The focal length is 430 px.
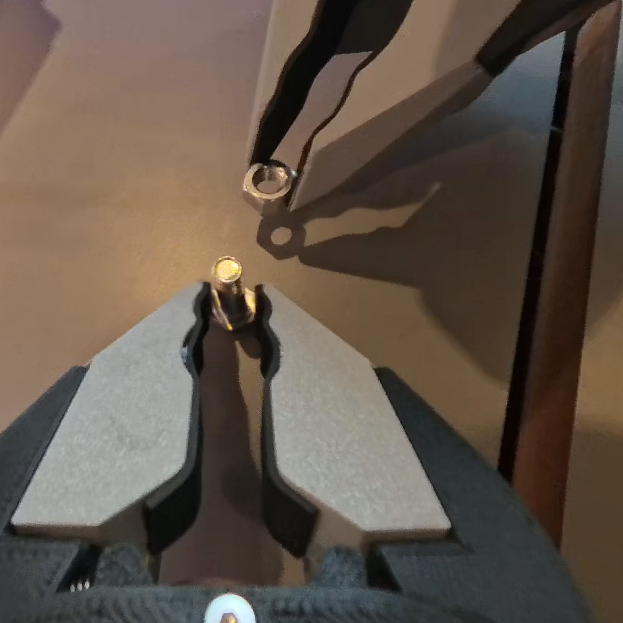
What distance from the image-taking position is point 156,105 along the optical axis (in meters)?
0.184

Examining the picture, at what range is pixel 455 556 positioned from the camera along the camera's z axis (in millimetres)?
64

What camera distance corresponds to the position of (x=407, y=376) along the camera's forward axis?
0.516ft

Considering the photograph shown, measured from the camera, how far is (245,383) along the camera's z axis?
150 millimetres

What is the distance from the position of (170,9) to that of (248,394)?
0.614ft

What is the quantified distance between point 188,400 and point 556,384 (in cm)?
13.1

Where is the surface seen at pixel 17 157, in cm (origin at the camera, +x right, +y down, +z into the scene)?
(-12.9, -6.7, 16.9)

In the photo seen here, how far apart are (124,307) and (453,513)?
13.0 centimetres

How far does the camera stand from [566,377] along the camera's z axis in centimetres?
16.3

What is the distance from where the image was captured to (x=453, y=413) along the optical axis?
155mm

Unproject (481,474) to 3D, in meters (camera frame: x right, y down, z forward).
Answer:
(0.027, 0.028, 0.077)

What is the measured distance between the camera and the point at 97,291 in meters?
0.155

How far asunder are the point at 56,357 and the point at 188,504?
10.6 cm

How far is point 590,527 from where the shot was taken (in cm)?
14.8

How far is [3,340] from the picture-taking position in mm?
144

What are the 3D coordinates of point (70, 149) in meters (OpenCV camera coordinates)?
(-0.106, -0.070, 0.173)
